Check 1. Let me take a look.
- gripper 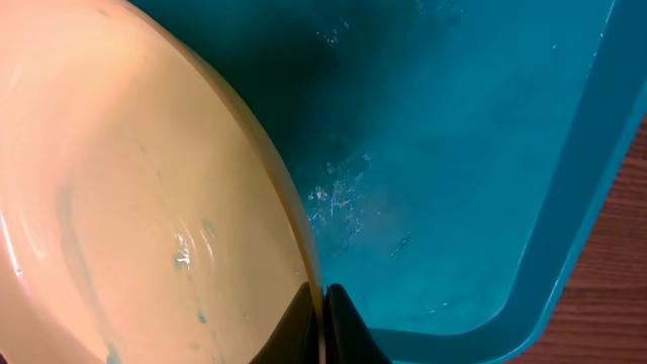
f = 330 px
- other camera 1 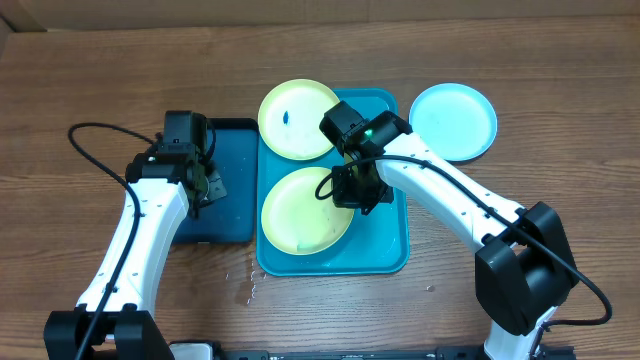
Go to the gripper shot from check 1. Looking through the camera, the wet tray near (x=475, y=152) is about 15.2 cm away.
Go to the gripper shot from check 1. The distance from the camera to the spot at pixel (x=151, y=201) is 14.2 cm.
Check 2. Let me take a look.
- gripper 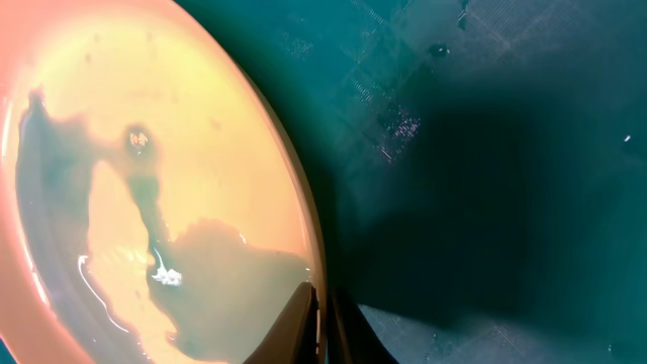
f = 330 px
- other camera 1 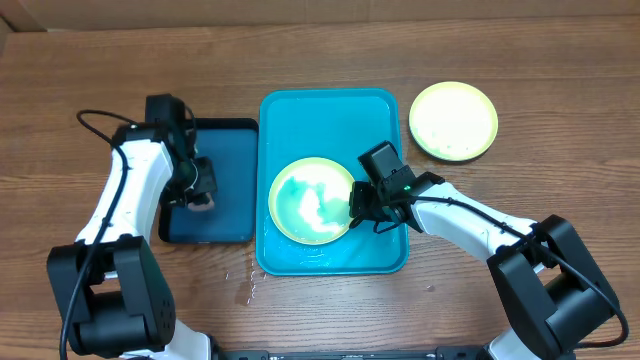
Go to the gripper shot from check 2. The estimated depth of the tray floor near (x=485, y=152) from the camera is 8.1 cm.
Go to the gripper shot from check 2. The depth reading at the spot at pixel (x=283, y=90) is 9.7 cm.
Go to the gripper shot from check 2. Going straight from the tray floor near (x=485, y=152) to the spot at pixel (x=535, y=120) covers 1.3 cm.
